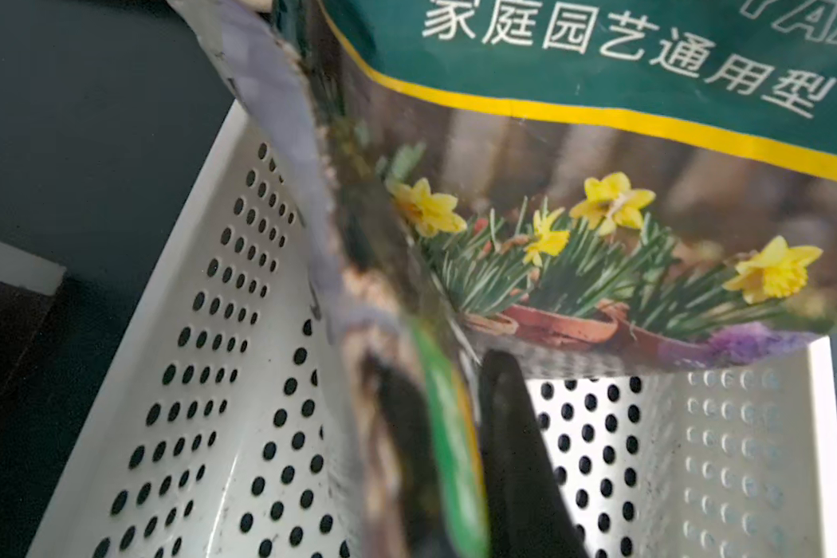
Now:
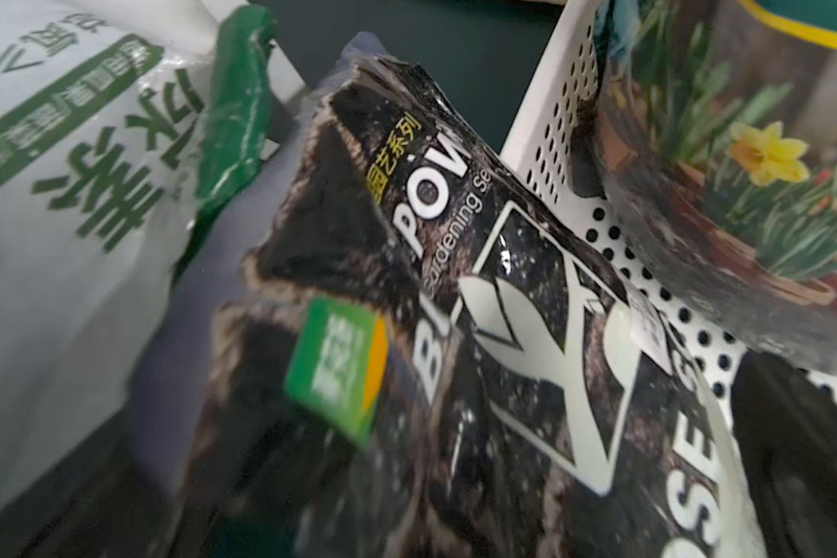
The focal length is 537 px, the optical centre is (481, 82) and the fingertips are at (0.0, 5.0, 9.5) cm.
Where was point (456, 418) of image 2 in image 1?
out of view
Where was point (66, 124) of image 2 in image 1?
out of view
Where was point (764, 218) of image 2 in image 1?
[441, 265]
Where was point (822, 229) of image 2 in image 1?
[493, 270]
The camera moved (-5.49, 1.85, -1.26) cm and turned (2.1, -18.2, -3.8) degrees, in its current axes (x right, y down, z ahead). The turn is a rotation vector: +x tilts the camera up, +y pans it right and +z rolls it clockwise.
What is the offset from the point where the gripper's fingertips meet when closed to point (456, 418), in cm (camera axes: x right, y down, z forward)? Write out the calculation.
In image 1: out of view, so can't triangulate
Estimated depth ≈ 9.2 cm
Right of the camera ≈ -0.4 cm
Down from the camera ≈ 5.4 cm
Offset = (right, down, depth) − fingertips = (-0.4, 5.4, 9.2) − (0.0, 5.0, 9.5) = (-0.4, 0.4, -0.3) cm
Between the fingers? yes
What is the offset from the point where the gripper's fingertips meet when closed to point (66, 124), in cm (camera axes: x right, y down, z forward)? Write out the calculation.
In image 1: out of view, so can't triangulate
Estimated depth ≈ 11.3 cm
Right of the camera = (x − centre x) × depth ÷ focal length = (66 − 481) × 11.3 ÷ 537 = -8.7 cm
Down from the camera = (y − centre y) × depth ÷ focal length = (124 − 82) × 11.3 ÷ 537 = 0.9 cm
Offset = (right, down, depth) − fingertips = (-8.7, 0.9, 11.3) − (0.0, 5.0, 9.5) = (-8.7, -4.1, 1.8) cm
Between the fingers? no
